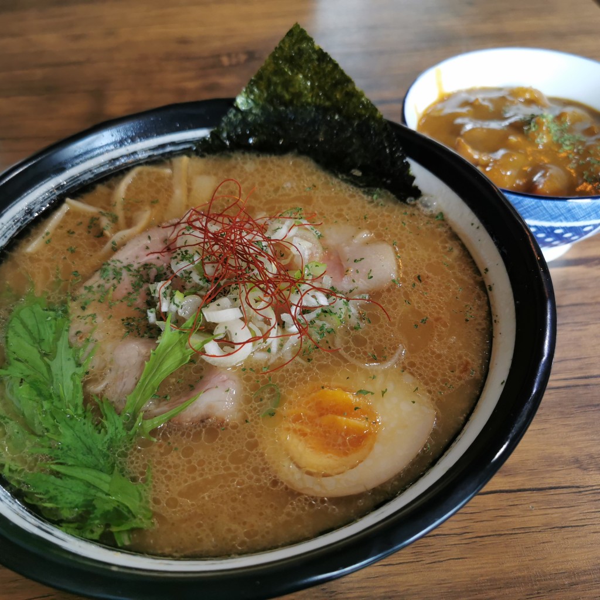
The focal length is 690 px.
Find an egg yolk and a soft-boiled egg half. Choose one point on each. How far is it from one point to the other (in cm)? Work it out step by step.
Egg yolk: at (329, 430), depth: about 20.7 cm
Soft-boiled egg half: at (348, 433), depth: about 20.7 cm
Gap across the image: about 0.6 cm
Depth gap = 20.7 - 20.7 = 0.0 cm
Total distance = sqrt(gap across the image^2 + depth gap^2) = sqrt(0.6^2 + 0.0^2) = 0.6 cm
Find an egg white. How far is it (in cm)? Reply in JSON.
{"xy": [385, 449], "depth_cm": 20.3}
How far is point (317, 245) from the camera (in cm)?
24.7
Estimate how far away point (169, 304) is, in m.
0.229
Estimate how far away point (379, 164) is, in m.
0.257
